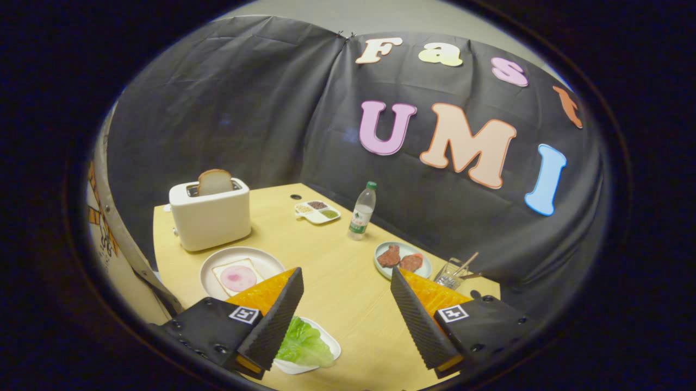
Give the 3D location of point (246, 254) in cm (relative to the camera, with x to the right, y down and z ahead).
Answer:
(-26.9, 15.0, 37.4)

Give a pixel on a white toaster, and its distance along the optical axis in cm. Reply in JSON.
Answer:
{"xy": [211, 217], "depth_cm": 32.4}

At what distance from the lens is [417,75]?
572mm

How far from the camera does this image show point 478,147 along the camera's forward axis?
0.520 m

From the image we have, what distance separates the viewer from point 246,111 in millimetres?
680

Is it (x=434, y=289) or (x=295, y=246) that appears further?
(x=295, y=246)

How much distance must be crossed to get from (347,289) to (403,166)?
23.38 inches

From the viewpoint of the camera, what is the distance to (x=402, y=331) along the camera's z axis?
287 millimetres

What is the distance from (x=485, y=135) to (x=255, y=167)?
1128mm

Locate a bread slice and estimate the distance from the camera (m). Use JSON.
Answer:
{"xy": [225, 271], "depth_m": 0.290}

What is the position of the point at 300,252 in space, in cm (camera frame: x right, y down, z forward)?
(-14.9, 16.5, 47.7)

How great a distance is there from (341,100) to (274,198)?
0.716 metres

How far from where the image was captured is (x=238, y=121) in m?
0.681

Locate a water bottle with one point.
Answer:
(362, 210)

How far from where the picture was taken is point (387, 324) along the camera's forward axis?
0.307 meters

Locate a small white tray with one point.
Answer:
(330,341)

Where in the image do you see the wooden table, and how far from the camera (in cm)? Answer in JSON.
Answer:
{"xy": [348, 304], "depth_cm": 34.8}

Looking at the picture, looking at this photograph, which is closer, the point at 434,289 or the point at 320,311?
the point at 434,289

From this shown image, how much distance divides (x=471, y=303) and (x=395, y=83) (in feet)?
3.042

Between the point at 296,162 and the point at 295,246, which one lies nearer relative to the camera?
the point at 295,246

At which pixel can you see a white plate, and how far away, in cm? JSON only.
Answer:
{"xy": [266, 262], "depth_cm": 38.2}

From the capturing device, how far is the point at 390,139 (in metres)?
0.740

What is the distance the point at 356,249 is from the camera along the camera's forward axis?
1.849ft
